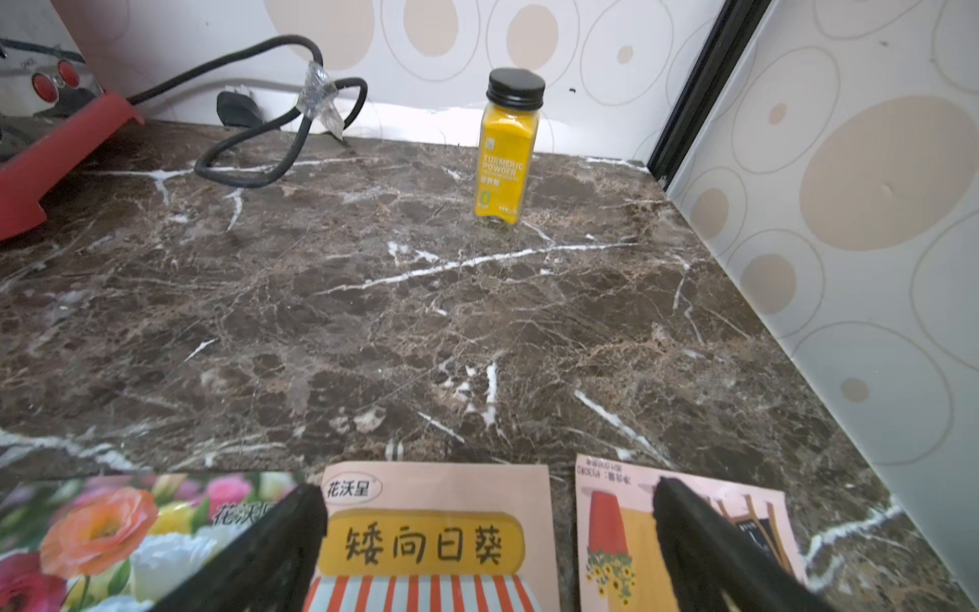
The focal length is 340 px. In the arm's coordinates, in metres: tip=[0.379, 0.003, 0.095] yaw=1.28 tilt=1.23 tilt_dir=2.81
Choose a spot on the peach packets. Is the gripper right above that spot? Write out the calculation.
Peach packets: at (434, 529)
Where the gripper would land: (466, 558)
Offset right in the image: about -0.015 m
Offset up in the image: about 0.009 m
Image right, in the arm's axes = (cos(yaw), sin(yaw)) = (cos(1.28), sin(1.28)) = (0.287, 0.958)
Image up, in the arm's axes = (-sin(yaw), cos(yaw)) = (-0.958, 0.287)
Move = offset right * image right + offset up * image up = -0.015 * (0.287, 0.958) + 0.009 * (-0.958, 0.287) = (-0.013, -0.012) m
Goal = tip + move = (0.379, 0.003) + (-0.013, -0.012) = (0.366, -0.009) m
Distance to move = sqrt((-0.013)^2 + (-0.012)^2) = 0.018 m
Lined up (within 0.02 m)? 0.018 < 0.02, so yes
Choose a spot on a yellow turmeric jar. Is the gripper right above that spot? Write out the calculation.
Yellow turmeric jar: at (506, 153)
Where the gripper would land: (466, 558)
Offset right in the image: about 0.014 m
Offset up in the image: about 0.233 m
Image right, in the arm's axes = (cos(yaw), sin(yaw)) = (cos(1.28), sin(1.28)) = (0.287, 0.958)
Image up, in the arm's axes = (-sin(yaw), cos(yaw)) = (-0.958, 0.287)
Move = offset right * image right + offset up * image up = 0.014 * (0.287, 0.958) + 0.233 * (-0.958, 0.287) = (-0.219, 0.080) m
Goal = tip + move = (0.379, 0.003) + (-0.219, 0.080) = (0.160, 0.083) m
Distance to move = sqrt((-0.219)^2 + 0.080^2) = 0.233 m
Lined up (within 0.02 m)? 0.233 >= 0.02, so no
